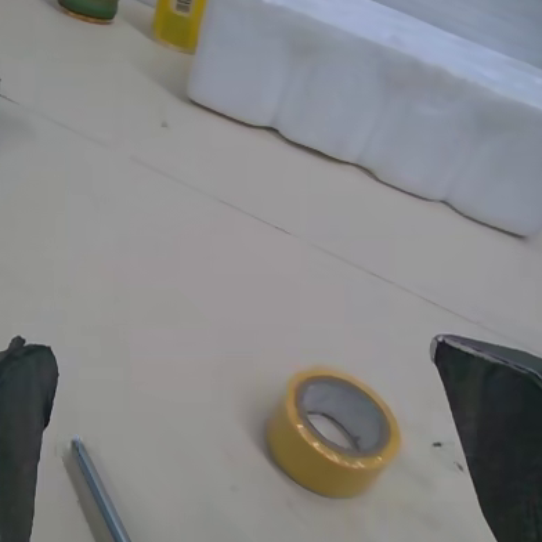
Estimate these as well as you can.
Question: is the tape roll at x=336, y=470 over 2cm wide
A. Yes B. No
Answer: A.

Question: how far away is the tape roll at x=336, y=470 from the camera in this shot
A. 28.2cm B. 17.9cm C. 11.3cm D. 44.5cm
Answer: B.

